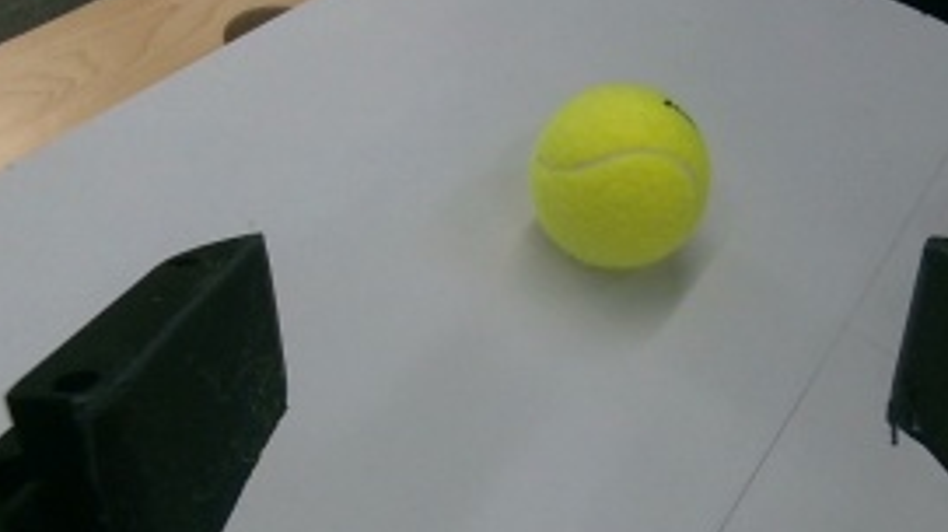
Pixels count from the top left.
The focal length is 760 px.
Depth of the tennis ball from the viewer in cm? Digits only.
25.4
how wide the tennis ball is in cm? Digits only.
6.2
